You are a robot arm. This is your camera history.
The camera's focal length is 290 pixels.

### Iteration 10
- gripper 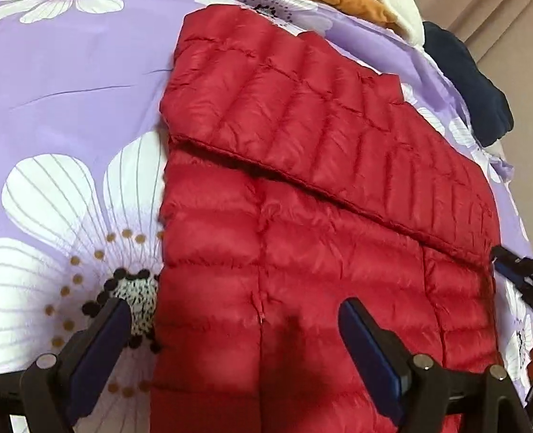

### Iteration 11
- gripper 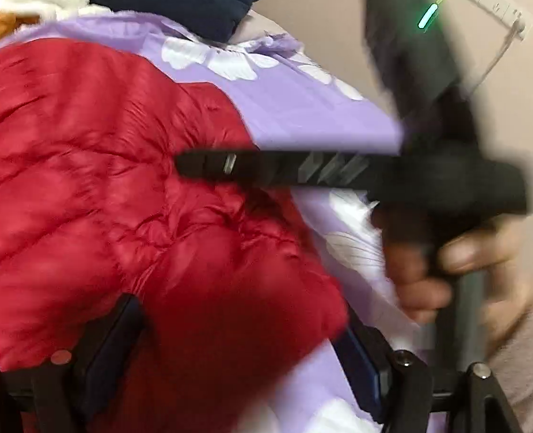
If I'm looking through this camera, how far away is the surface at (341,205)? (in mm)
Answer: 314
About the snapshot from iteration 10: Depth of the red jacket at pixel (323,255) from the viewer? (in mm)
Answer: 183
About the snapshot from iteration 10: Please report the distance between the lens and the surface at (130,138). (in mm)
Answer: 186
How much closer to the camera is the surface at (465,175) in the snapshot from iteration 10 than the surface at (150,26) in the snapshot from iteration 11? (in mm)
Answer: 74
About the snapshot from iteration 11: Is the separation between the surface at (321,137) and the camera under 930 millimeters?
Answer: yes
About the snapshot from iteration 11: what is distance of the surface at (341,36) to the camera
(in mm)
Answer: 967
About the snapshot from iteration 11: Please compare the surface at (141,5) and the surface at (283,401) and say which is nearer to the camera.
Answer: surface at (283,401)
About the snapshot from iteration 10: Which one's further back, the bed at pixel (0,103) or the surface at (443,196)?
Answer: surface at (443,196)
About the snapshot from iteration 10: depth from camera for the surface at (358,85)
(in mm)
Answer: 272
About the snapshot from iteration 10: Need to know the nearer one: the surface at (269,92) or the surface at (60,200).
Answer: surface at (60,200)
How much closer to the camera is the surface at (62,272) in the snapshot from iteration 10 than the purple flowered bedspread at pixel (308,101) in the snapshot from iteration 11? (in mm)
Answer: 319
